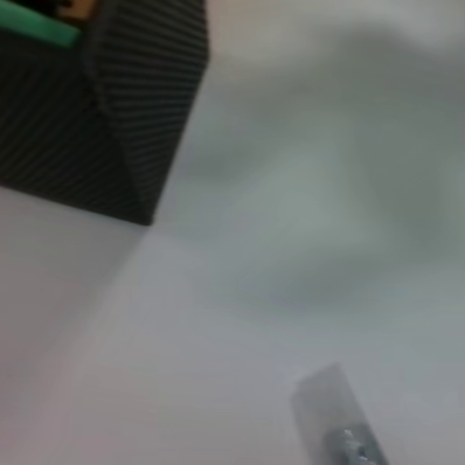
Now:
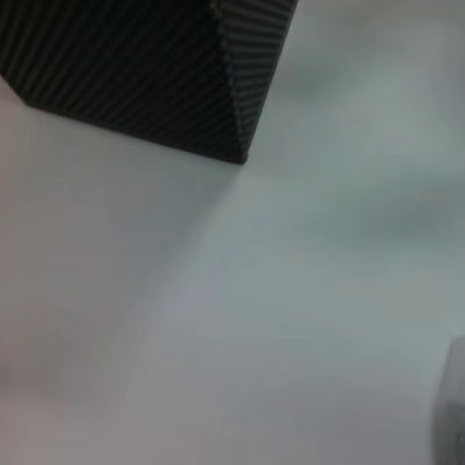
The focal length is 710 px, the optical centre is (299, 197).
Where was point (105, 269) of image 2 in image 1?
[18, 322]
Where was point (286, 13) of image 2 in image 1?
[189, 92]
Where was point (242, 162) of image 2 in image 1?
[149, 224]
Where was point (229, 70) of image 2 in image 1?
[126, 152]
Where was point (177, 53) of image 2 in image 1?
[77, 138]
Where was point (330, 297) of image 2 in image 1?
[223, 347]
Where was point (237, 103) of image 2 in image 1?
[138, 177]
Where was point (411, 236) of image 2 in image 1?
[298, 291]
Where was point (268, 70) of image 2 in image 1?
[172, 143]
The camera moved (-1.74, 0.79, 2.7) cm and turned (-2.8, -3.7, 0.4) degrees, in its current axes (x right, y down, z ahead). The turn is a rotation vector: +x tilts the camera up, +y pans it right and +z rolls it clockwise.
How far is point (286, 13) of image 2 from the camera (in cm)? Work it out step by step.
Same point in image 1: (189, 92)
Lens distortion: small
With the camera's turn undone = (189, 92) rotated by (2.8, 3.7, -0.4) degrees = (234, 58)
Disparity in x = 234 - 286 = -52 px
Pixels from centre = 234 - 299 = -65 px
Depth = (focal length * move right - pixels from centre * move ahead) / disparity = (710 * (-1.74) - (-65) * 2.7) / (-52) = (-1235.4 - (-175.5)) / (-52) = -1059.9 / (-52) = 20.4 cm
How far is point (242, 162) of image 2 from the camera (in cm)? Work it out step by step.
Same point in image 1: (149, 224)
Lens distortion: small
With the camera's turn undone = (149, 224) rotated by (2.8, 3.7, -0.4) degrees = (196, 190)
Disparity in x = 196 - 242 = -46 px
Pixels from centre = 196 - 299 = -103 px
Depth = (focal length * move right - pixels from centre * move ahead) / disparity = (710 * (-1.74) - (-103) * 2.7) / (-46) = (-1235.4 - (-278.1)) / (-46) = -957.3 / (-46) = 20.8 cm
